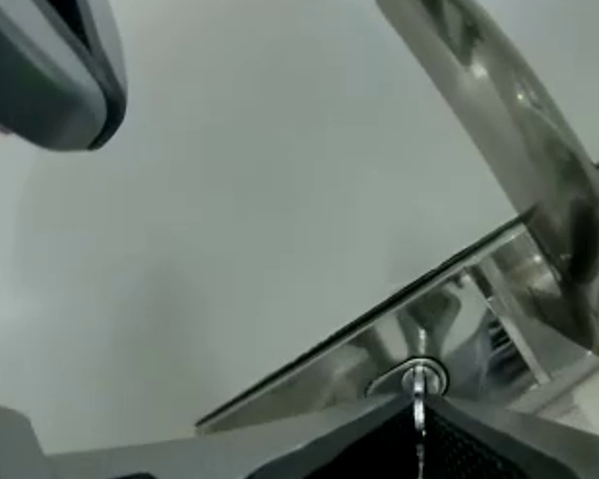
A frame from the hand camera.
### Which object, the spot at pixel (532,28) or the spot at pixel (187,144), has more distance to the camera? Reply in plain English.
Of the spot at pixel (532,28) and the spot at pixel (187,144), the one with the larger depth is the spot at pixel (187,144).

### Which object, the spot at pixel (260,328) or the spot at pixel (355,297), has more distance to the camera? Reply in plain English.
Of the spot at pixel (260,328) and the spot at pixel (355,297), the one with the larger depth is the spot at pixel (260,328).

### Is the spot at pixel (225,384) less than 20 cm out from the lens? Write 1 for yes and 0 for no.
1

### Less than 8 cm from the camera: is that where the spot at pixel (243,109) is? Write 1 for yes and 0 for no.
0

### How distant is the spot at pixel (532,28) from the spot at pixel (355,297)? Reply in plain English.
The straight-line distance between the spot at pixel (355,297) and the spot at pixel (532,28) is 16.7 cm.

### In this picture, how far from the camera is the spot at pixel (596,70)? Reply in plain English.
The camera depth at the spot at pixel (596,70) is 8.4 cm.

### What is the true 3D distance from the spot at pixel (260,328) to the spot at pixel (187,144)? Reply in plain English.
The spot at pixel (187,144) lies at a distance from the spot at pixel (260,328) of about 11.2 cm.

